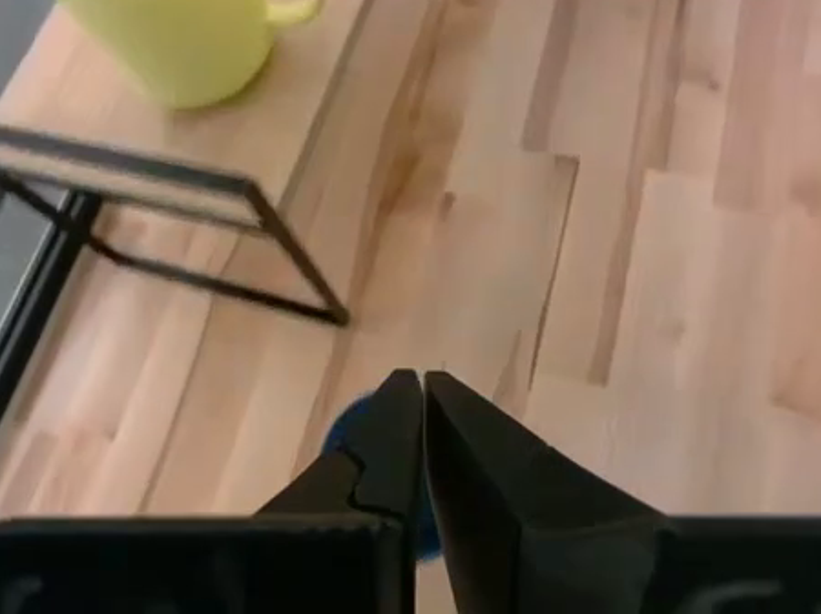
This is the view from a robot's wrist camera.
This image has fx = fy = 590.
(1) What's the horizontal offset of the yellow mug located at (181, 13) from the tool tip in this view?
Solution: Left by 3.4 in
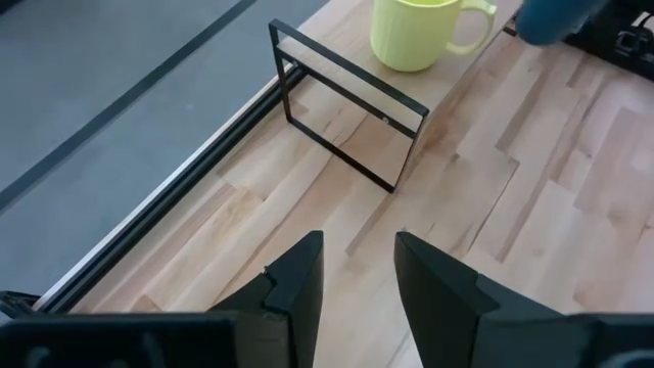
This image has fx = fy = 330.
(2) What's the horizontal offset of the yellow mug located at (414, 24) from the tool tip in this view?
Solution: Right by 2.7 in
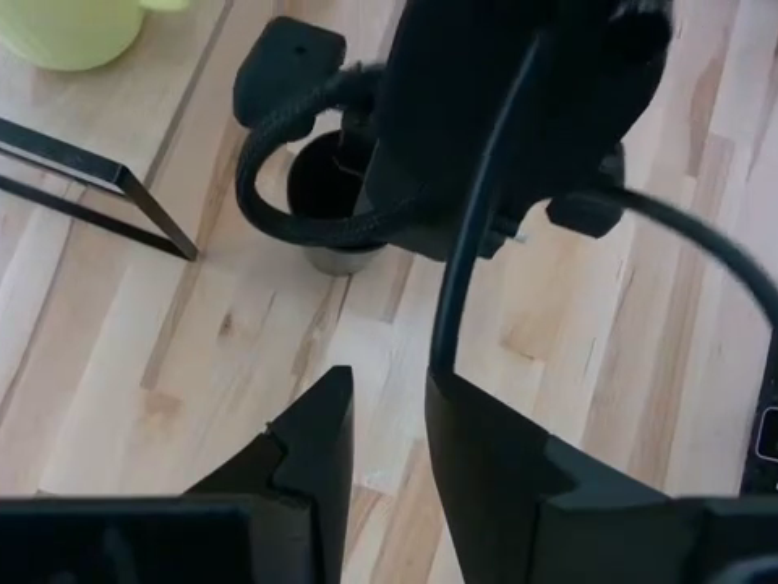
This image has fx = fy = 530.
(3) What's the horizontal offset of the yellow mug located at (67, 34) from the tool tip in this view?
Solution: Left by 5.7 in
